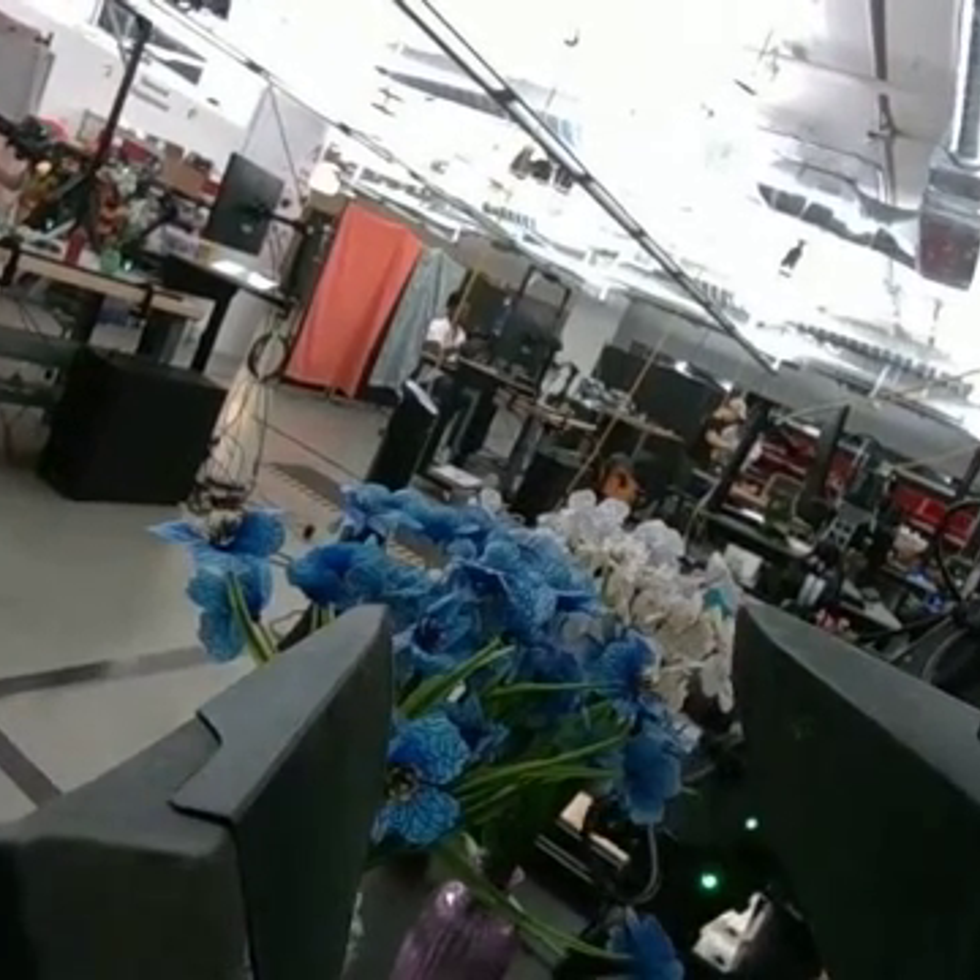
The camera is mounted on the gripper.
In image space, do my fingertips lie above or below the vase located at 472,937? Above.
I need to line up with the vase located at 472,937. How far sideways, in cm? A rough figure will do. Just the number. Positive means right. -2
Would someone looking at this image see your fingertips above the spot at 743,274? No.
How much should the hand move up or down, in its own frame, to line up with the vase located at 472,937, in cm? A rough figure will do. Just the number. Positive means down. 35
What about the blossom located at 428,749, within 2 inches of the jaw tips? No.
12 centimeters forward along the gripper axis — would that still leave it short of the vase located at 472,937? Yes.
